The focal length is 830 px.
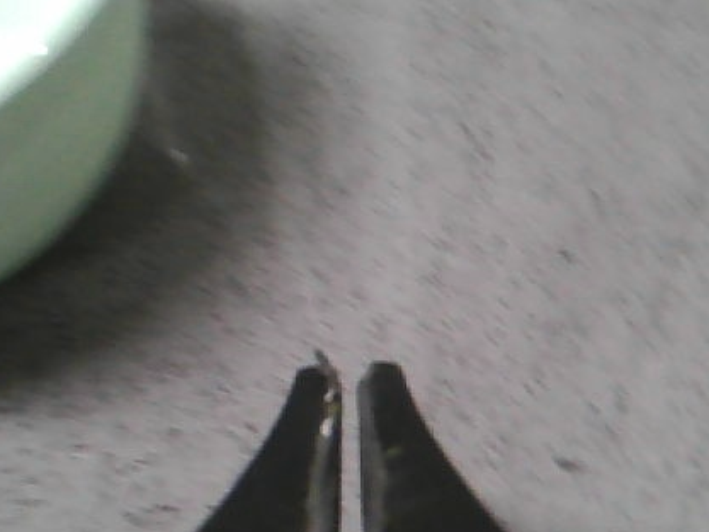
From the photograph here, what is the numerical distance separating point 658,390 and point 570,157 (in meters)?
0.087

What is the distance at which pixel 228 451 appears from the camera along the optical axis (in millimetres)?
227

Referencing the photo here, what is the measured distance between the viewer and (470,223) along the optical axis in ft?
0.875

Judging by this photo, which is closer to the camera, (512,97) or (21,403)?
(21,403)

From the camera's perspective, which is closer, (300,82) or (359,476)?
(359,476)

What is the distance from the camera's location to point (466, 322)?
0.807 ft

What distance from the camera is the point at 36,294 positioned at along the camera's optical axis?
26.0 centimetres

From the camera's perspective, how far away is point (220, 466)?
225mm

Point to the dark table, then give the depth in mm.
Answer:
(604, 150), 282 mm

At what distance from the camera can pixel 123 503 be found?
220 millimetres

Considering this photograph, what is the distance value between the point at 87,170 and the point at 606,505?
15.8 centimetres

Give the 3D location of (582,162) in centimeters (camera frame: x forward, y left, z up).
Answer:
(27.9, -7.6, 3.5)

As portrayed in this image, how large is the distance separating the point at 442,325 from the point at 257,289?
0.189 ft

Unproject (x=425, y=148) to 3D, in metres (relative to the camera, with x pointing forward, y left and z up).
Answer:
(0.287, -0.025, 0.041)

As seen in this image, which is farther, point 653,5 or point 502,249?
point 653,5

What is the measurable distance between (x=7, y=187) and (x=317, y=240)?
0.102 meters

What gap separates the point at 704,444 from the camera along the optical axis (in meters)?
0.220

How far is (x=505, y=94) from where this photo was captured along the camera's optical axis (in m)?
0.301
